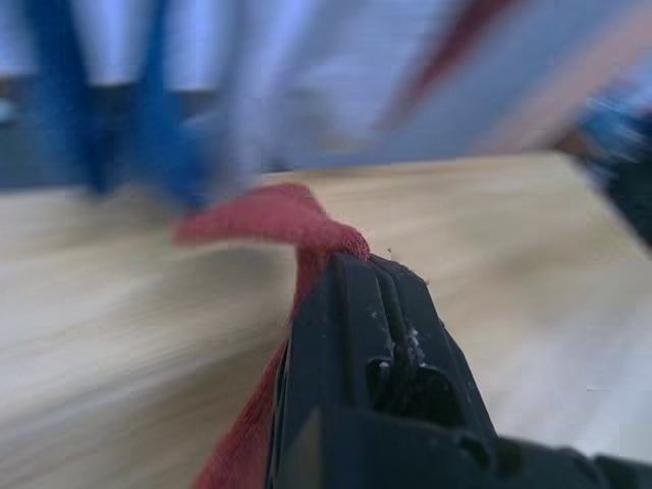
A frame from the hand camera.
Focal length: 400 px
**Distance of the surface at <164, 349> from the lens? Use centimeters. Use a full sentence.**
The camera sees the surface at <164, 349> at a depth of 20.3 cm.

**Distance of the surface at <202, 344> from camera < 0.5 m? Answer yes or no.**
yes

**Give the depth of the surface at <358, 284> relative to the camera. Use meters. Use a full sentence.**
The surface at <358, 284> lies at roughly 0.071 m from the camera.

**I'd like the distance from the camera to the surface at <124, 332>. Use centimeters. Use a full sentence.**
From the viewpoint of this photo, the surface at <124, 332> is 20.4 cm away.

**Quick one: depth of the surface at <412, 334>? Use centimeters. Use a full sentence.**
From the viewpoint of this photo, the surface at <412, 334> is 6.5 cm away.

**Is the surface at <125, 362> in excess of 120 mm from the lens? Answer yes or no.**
yes

